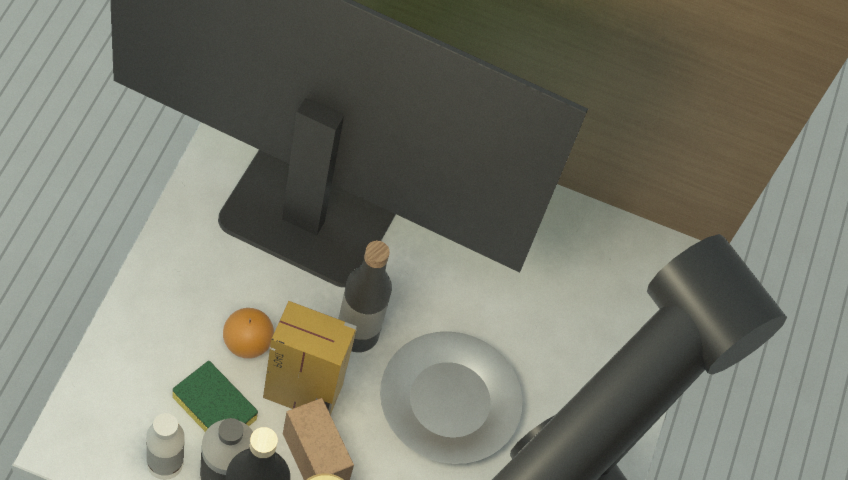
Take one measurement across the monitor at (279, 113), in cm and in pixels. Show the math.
Real size ≈ 61.8 cm
Edge pixels: (112, 36), (536, 231)
Size in pixels = √((536 − 112)² + (231 − 36)²) = 467 px
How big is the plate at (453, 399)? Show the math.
Real size ≈ 19.3 cm
Edge pixels: (401, 347), (501, 447)
Size in pixels = √((501 − 401)² + (447 − 347)²) = 141 px
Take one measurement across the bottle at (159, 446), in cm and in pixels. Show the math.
Real size ≈ 4.5 cm
Edge pixels: (146, 446), (183, 446)
Size in pixels = 183 − 146 = 37 px
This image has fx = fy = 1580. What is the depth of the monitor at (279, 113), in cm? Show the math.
Distance from the camera = focal length × real size ÷ size in pixels = 1580 × 61.8 ÷ 467 = 209.1 cm
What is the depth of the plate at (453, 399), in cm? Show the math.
Distance from the camera = focal length × real size ÷ size in pixels = 1580 × 19.3 ÷ 141 = 216.3 cm
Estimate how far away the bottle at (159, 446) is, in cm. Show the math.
Distance from the camera = focal length × real size ÷ size in pixels = 1580 × 4.5 ÷ 37 = 192.2 cm
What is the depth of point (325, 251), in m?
2.22
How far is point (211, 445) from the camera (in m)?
1.93
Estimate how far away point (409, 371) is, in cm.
214.7
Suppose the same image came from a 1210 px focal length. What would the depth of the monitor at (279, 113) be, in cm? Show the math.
Distance from the camera = focal length × real size ÷ size in pixels = 1210 × 61.8 ÷ 467 = 160.1 cm
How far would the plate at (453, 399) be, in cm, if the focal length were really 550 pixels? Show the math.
Distance from the camera = focal length × real size ÷ size in pixels = 550 × 19.3 ÷ 141 = 75.3 cm
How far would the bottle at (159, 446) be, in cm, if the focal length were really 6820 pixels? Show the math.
Distance from the camera = focal length × real size ÷ size in pixels = 6820 × 4.5 ÷ 37 = 829.5 cm
